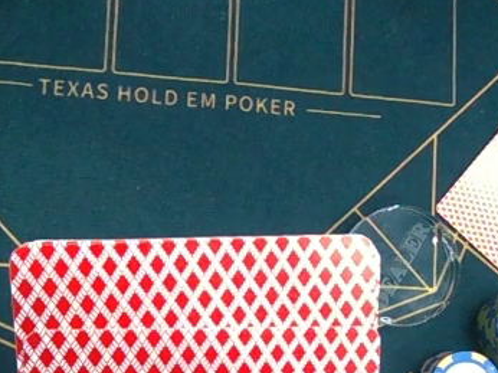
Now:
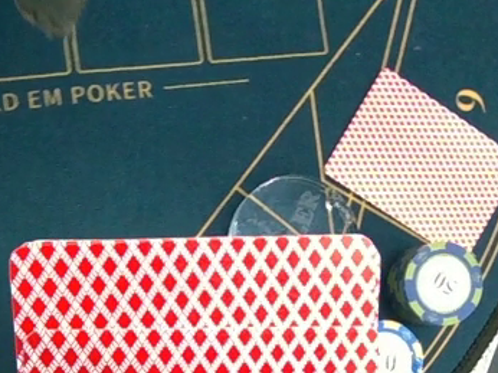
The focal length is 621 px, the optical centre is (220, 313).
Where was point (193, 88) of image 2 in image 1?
[332, 115]
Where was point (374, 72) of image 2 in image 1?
[494, 130]
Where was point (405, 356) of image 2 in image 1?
out of view
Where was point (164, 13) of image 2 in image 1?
[318, 46]
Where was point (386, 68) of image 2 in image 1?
out of view
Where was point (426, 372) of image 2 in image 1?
out of view
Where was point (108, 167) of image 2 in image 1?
[245, 170]
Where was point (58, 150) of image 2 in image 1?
[204, 147]
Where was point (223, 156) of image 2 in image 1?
[348, 179]
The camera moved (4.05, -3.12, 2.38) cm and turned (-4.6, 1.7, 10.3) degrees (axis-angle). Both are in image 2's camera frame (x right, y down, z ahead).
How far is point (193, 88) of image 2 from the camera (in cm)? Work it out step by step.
Match in image 1: (332, 115)
Lens distortion: small
With the camera's turn undone = (332, 115) rotated by (4.6, -1.7, -10.3) degrees = (274, 44)
Disparity in x = 274 - 193 = 81 px
Pixels from centre = 274 - 220 = 54 px
Depth = (focal length · move right - pixels from centre · move ahead) / disparity = (621 · 4.05 - 54 · 2.38) / 81 = (2515.05 - 128.52) / 81 = 2386.53 / 81 = 29.5 cm
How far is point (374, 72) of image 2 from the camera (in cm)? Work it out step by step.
Match in image 1: (494, 130)
Lens distortion: small
With the camera's turn undone = (494, 130) rotated by (4.6, -1.7, -10.3) degrees = (438, 31)
Disparity in x = 438 - 374 = 64 px
Pixels from centre = 438 - 220 = 218 px
Depth = (focal length · move right - pixels from centre · move ahead) / disparity = (621 · 4.05 - 218 · 2.38) / 64 = (2515.05 - 518.84) / 64 = 1996.21 / 64 = 31.2 cm
